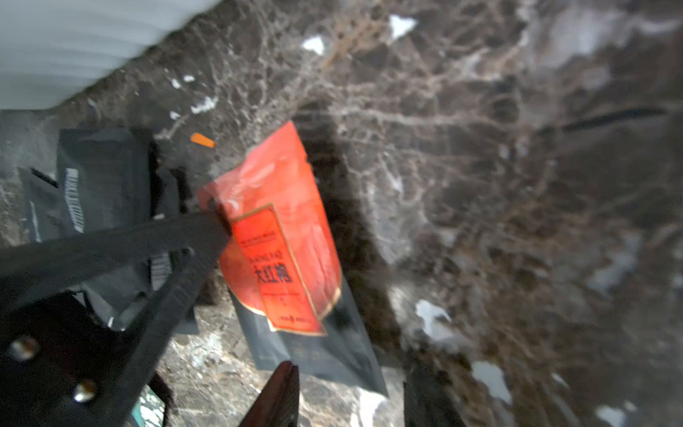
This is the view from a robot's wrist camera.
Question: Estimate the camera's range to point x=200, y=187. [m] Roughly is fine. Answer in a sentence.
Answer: Point x=200, y=187 lies at roughly 0.13 m from the camera.

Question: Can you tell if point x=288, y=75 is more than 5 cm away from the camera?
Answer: Yes

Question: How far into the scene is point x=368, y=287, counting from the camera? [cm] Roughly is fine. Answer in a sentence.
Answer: The camera is separated from point x=368, y=287 by 10 cm.

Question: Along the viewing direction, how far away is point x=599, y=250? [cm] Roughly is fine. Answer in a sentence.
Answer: Point x=599, y=250 has a depth from the camera of 6 cm.

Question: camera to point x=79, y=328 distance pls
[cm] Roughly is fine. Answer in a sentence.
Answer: From where the picture was taken, point x=79, y=328 is about 9 cm away.

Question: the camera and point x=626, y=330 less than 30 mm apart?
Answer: No

